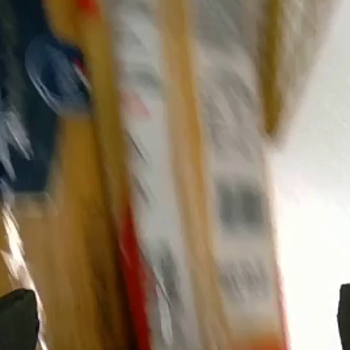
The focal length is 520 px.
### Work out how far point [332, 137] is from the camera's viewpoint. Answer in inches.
10.0 inches

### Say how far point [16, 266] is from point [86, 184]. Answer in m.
0.040 meters

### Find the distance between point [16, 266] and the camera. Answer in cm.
18.9 centimeters

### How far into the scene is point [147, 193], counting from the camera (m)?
0.188 meters

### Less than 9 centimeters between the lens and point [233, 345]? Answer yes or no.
no

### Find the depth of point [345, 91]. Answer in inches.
10.2 inches

